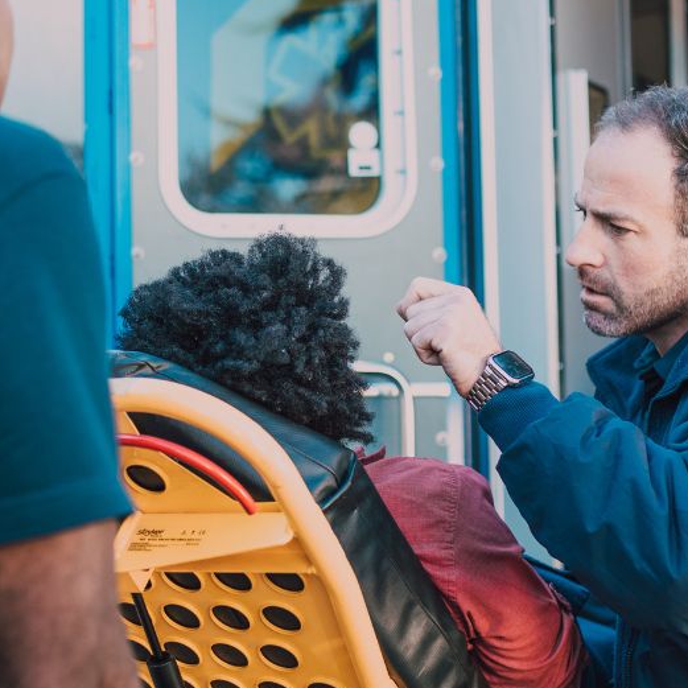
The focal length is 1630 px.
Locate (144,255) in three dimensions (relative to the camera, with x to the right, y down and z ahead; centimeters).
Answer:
(-45, -20, 365)

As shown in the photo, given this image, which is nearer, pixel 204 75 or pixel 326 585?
pixel 326 585

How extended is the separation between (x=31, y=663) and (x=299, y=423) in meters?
0.90

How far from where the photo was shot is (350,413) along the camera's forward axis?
2.05 m

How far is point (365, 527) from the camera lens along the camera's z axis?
195 centimetres

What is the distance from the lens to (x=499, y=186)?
387cm

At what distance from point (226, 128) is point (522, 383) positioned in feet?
6.00

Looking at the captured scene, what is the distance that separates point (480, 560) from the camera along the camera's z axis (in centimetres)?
213

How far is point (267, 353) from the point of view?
6.41ft

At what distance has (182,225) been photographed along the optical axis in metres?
3.68

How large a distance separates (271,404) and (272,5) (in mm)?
2022

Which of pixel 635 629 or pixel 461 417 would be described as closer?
pixel 635 629

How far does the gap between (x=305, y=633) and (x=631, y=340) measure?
0.77 metres

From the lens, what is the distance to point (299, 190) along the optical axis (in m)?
3.80

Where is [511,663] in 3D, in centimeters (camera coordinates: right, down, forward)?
(22, 42, 216)

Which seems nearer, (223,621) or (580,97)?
(223,621)

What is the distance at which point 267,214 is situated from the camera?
12.4 ft

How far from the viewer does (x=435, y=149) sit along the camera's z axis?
3774mm

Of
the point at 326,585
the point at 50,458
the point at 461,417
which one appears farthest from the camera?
the point at 461,417

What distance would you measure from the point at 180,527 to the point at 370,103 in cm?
207

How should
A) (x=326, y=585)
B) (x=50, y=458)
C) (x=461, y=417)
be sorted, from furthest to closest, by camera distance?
(x=461, y=417) > (x=326, y=585) > (x=50, y=458)

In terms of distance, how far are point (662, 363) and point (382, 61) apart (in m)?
1.69

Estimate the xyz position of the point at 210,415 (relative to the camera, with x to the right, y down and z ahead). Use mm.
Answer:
(-145, 77, 1763)
